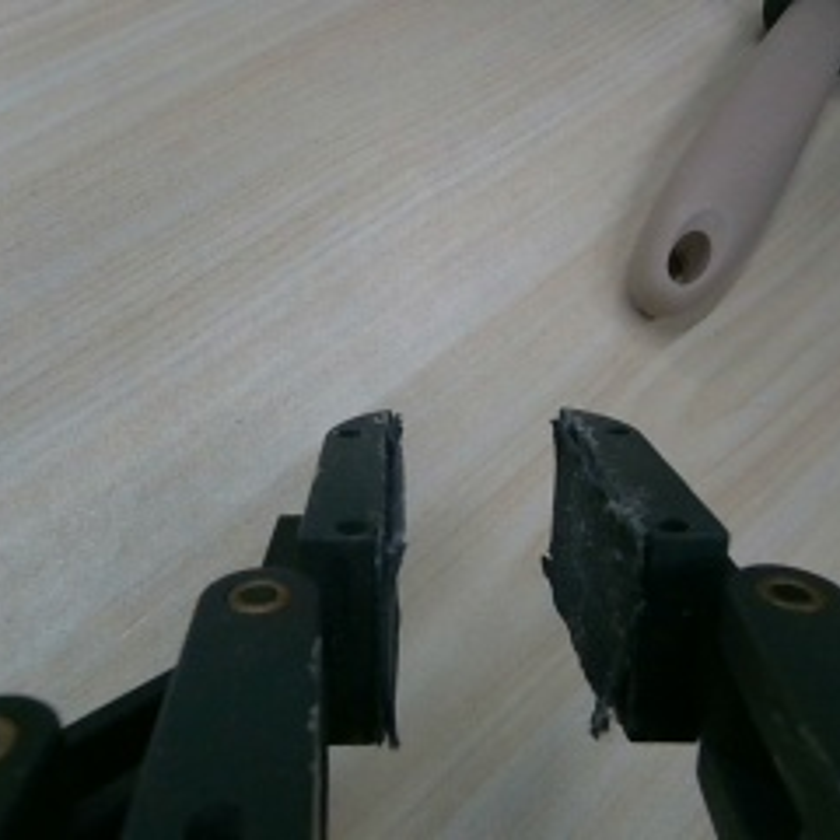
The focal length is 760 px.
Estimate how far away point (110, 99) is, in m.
0.157
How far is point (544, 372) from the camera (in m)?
0.157
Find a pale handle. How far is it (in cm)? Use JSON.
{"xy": [708, 218], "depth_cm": 16.5}
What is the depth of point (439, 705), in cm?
12.9
